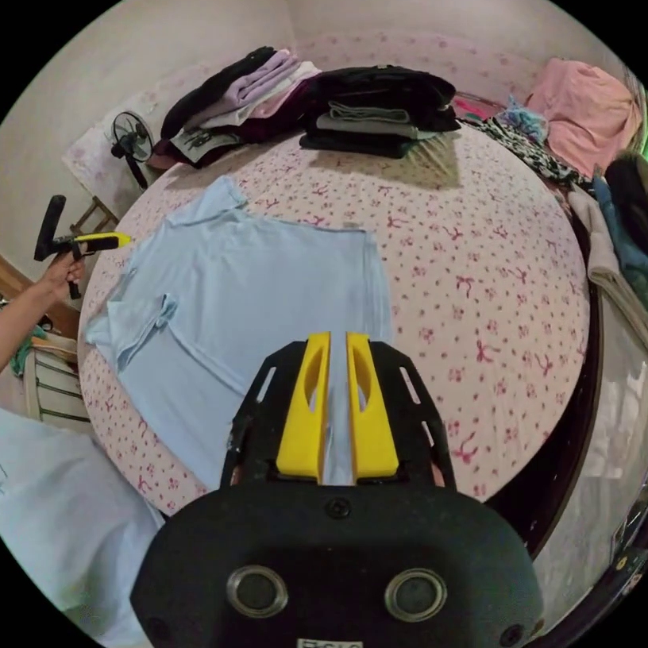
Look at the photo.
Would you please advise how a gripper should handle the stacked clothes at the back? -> Please lift each stack with support from underneath so that the folded layers stay neat and do not topple.
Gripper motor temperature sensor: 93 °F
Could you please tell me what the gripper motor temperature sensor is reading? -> The gripper motor temperature sensor is reading 93 °F.
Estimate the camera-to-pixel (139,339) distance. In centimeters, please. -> Roughly 26.5 centimeters.
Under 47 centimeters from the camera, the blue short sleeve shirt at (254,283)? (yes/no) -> yes
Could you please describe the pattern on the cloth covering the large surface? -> It has a pale background with small pink and red flowers and bow-like ribbon motifs.
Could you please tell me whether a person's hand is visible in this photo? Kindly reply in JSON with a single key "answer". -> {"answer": "yes"}
